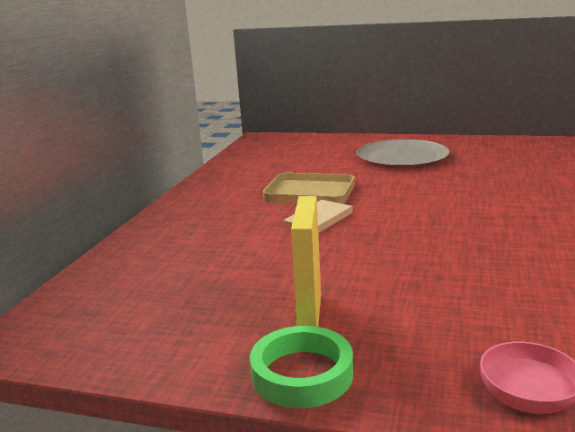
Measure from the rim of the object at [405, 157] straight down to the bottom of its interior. about 11 millimetres
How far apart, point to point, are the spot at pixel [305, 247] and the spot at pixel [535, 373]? about 248 millimetres
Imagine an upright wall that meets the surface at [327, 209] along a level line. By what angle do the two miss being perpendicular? about 0°
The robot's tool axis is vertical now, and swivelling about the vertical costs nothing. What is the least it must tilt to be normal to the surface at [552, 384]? about 0°
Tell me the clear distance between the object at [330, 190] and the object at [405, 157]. about 91 millimetres
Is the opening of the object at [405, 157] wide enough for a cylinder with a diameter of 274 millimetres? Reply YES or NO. NO
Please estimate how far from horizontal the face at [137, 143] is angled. about 90°
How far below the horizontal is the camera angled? about 22°
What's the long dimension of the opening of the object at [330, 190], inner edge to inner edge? about 141 millimetres
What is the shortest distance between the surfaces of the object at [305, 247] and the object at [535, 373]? about 170 millimetres
